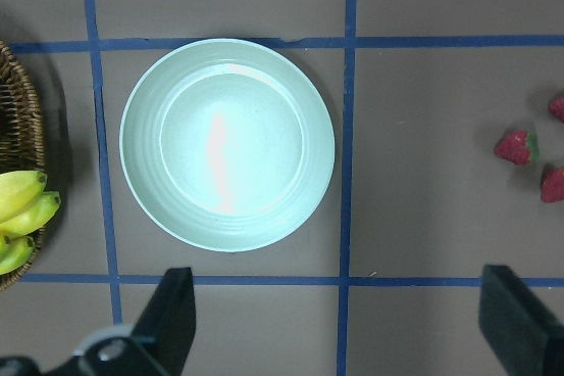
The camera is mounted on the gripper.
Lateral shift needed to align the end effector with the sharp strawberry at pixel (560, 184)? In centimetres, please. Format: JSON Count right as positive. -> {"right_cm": 21.7}
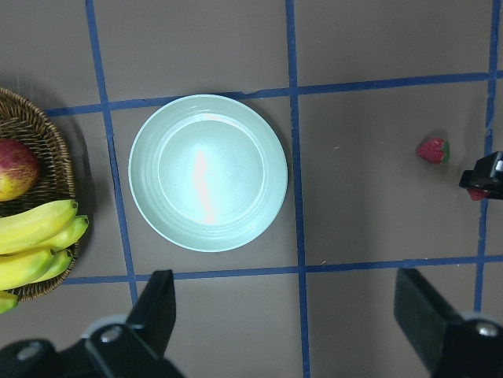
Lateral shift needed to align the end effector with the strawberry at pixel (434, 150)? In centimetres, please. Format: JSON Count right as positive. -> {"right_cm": 19.2}
